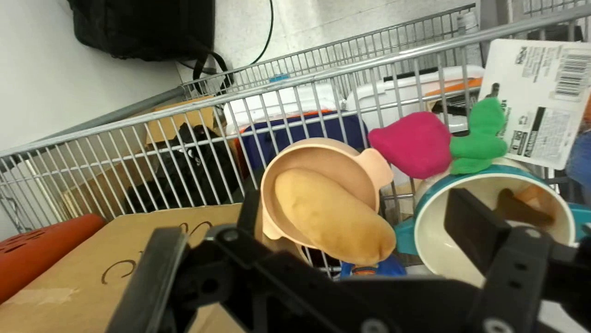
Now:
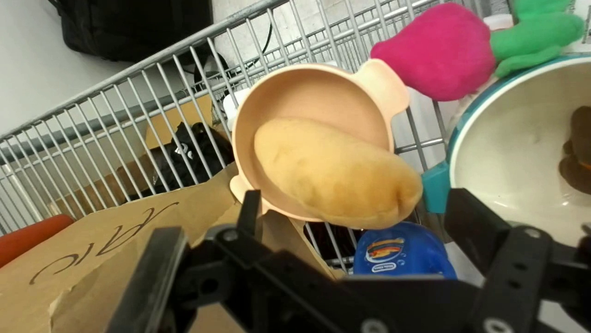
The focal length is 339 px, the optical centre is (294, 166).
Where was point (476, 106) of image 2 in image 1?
[437, 188]
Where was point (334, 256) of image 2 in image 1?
[323, 267]
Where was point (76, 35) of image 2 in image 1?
[89, 32]
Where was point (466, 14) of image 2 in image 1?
[436, 124]
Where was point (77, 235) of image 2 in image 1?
[121, 240]
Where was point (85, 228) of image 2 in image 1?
[125, 233]
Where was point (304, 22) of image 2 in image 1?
[301, 35]
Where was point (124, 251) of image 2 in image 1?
hidden
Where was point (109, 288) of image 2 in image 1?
hidden
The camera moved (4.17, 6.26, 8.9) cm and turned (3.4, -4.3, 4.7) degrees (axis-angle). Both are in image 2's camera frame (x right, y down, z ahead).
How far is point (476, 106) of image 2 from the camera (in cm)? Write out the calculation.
Match in image 1: (437, 188)
Lens distortion: small
With the camera's turn undone = (437, 188) rotated by (-3.4, 4.3, -4.7) degrees = (471, 196)
Parallax in y = 196 - 106 = 90 px
Pixels from centre = 196 - 166 = 30 px
Depth = (focal length * move down - pixels from centre * move ahead) / parallax = (339 * 6.26 - 30 * 8.9) / 90 = (2122.14 - 267) / 90 = 1855.14 / 90 = 20.6 cm
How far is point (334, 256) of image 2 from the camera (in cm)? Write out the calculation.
Match in image 1: (323, 267)
Lens distortion: small
With the camera's turn undone = (323, 267) rotated by (-3.4, 4.3, -4.7) degrees = (359, 287)
Parallax in y = 287 - 256 = 31 px
Pixels from centre = 287 - 166 = 121 px
Depth = (focal length * move down - pixels from centre * move ahead) / parallax = (339 * 6.26 - 121 * 8.9) / 31 = (2122.14 - 1076.9) / 31 = 1045.24 / 31 = 33.7 cm
